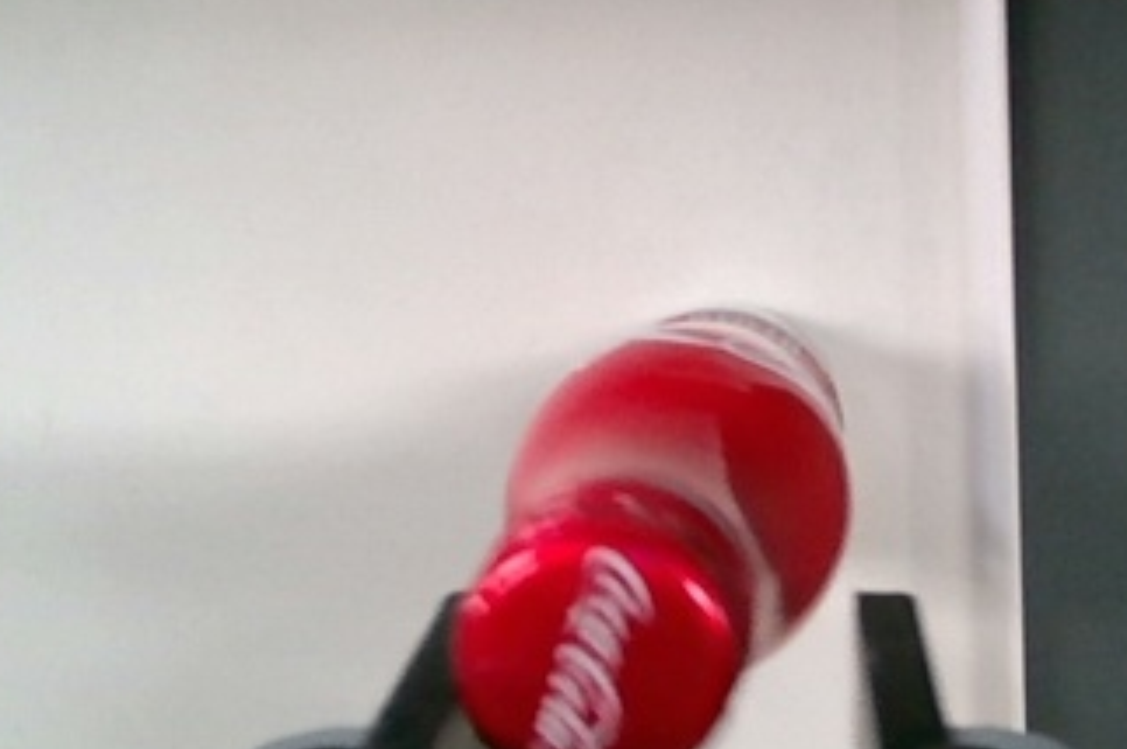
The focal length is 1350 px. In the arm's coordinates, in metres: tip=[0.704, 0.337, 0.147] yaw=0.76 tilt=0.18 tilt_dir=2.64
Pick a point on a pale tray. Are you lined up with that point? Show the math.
Pale tray: pixel (138, 232)
Going straight down, the gripper lands at: (662, 664)
Offset right in the image ≈ -0.144 m
Offset up in the image ≈ 0.055 m
Image right, in the arm's axes = (cos(yaw), sin(yaw)) = (cos(0.76), sin(0.76)) = (0.725, 0.689)
Image up, in the arm's axes = (-sin(yaw), cos(yaw)) = (-0.689, 0.725)
Move = offset right · image right + offset up · image up = -0.144 · (0.725, 0.689) + 0.055 · (-0.689, 0.725) = (-0.142, -0.059) m
Target = tip + move = (0.704, 0.337) + (-0.142, -0.059) = (0.562, 0.278) m
Distance to move = √((-0.142)² + (-0.059)²) = 0.154 m
Lined up (within 0.02 m)? 0.154 ≥ 0.02, so no
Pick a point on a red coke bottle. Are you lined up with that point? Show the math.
Red coke bottle: pixel (680, 477)
Going straight down, the gripper lands at: (662, 664)
Offset right in the image ≈ 0.004 m
Offset up in the image ≈ 0.024 m
Image right, in the arm's axes = (cos(yaw), sin(yaw)) = (cos(0.76), sin(0.76)) = (0.725, 0.689)
Image up, in the arm's axes = (-sin(yaw), cos(yaw)) = (-0.689, 0.725)
Move = offset right · image right + offset up · image up = 0.004 · (0.725, 0.689) + 0.024 · (-0.689, 0.725) = (-0.014, 0.020) m
Target = tip + move = (0.704, 0.337) + (-0.014, 0.020) = (0.690, 0.357) m
Distance to move = √((-0.014)² + 0.020²) = 0.024 m
Lined up (within 0.02 m)? 0.024 ≥ 0.02, so no
